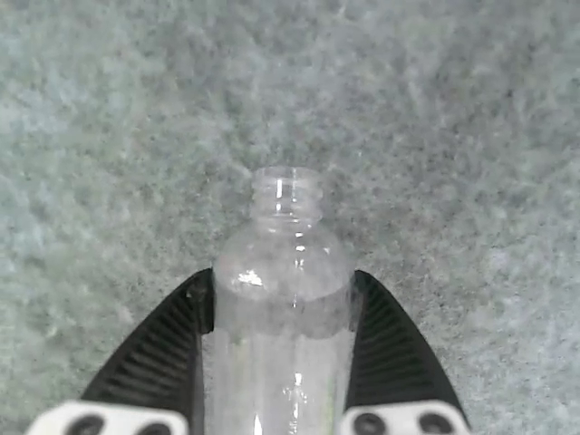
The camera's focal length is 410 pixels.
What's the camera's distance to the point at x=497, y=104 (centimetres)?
Its depth is about 12.2 cm.
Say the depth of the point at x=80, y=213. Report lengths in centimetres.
It's roughly 12.9 cm from the lens.
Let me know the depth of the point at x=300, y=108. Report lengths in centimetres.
The point at x=300, y=108 sits about 12.0 cm away.
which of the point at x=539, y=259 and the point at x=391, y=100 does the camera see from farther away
The point at x=539, y=259 is more distant.
